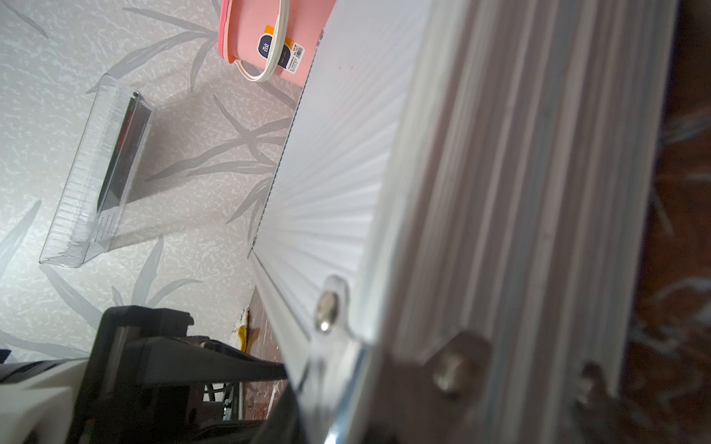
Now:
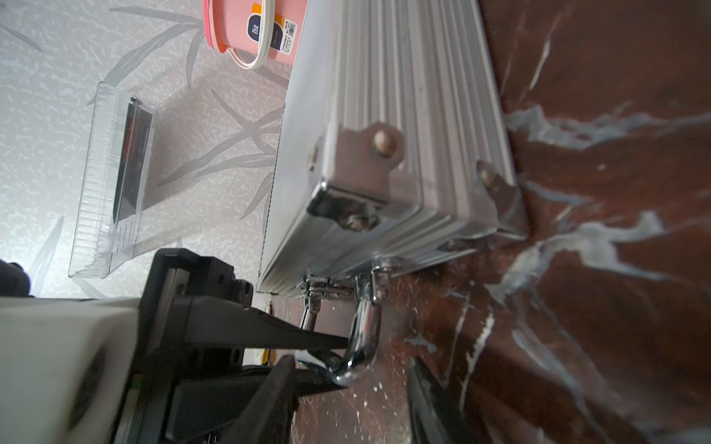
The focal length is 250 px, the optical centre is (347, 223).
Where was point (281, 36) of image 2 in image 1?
[289, 56]
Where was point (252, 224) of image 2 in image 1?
[238, 229]
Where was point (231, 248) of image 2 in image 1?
[213, 250]
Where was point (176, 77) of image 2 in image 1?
[180, 79]
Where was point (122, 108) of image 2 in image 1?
[122, 101]
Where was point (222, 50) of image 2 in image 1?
[231, 61]
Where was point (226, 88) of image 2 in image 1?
[228, 96]
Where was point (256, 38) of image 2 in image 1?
[265, 55]
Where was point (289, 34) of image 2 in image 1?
[296, 56]
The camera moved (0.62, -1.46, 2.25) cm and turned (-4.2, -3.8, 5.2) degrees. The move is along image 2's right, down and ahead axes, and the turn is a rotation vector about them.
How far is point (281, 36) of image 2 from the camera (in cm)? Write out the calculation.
Match in image 1: (289, 56)
Lens distortion: small, but non-square pixels can throw off triangulation
Depth by eye ≈ 38.8 cm
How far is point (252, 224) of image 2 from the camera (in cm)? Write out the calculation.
Match in image 1: (238, 229)
Lens distortion: small
With the camera's turn undone = (238, 229) rotated by (4.2, 3.8, -5.2) degrees = (257, 220)
Disparity in x = 257 - 252 = 5 px, too small to triangulate
Depth by eye ≈ 68.6 cm
